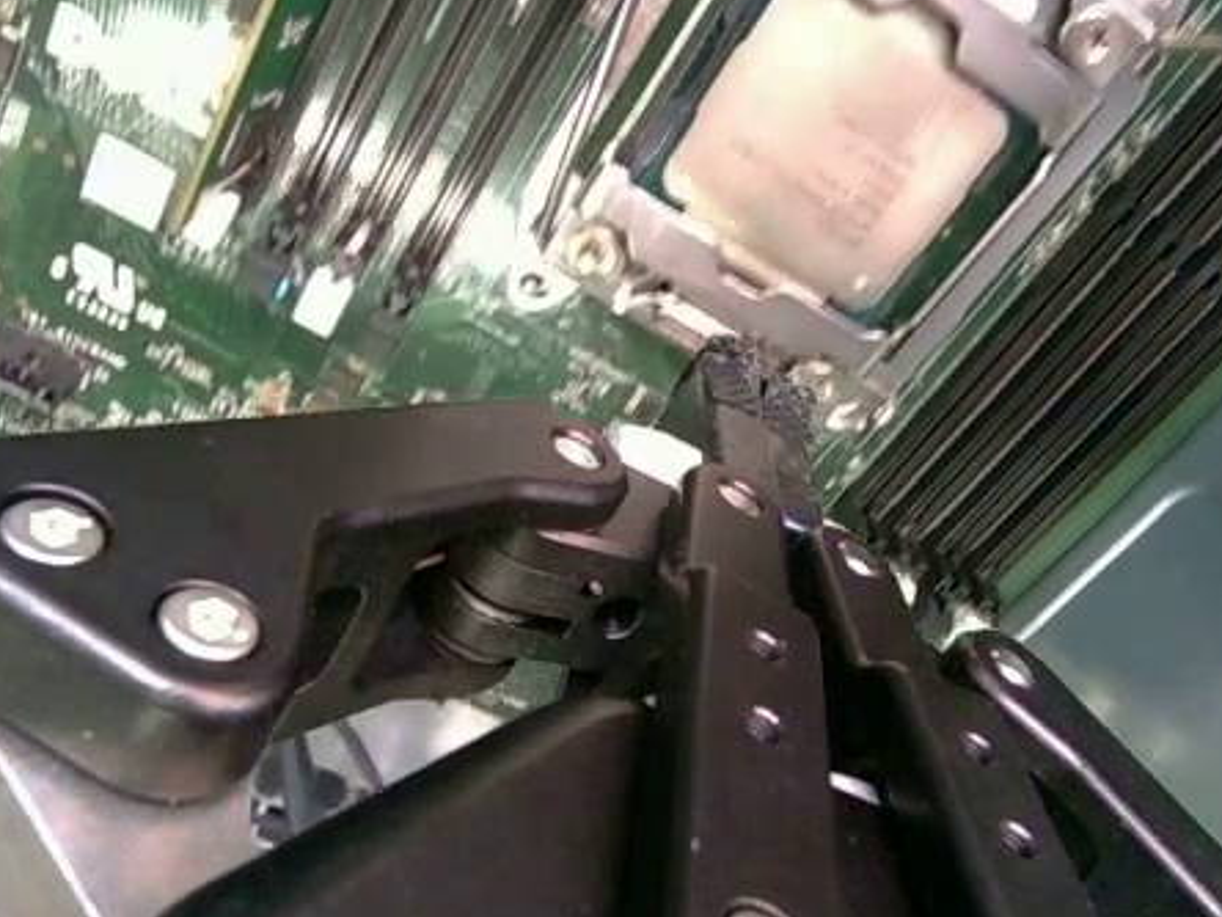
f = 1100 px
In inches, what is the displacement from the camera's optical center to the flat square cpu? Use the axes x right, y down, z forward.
(1.4, -2.4, 6.6)
